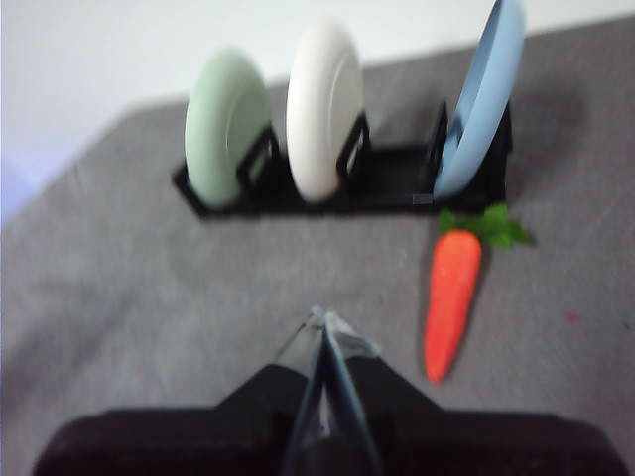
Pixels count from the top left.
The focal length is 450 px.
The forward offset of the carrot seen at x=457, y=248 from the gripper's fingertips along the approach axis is 10.1 inches.
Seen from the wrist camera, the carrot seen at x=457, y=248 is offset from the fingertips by 4.7 inches right.
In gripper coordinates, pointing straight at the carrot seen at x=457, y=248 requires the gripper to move down.
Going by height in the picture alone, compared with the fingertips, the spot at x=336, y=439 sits lower.
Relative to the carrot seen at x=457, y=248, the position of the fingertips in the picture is lower.
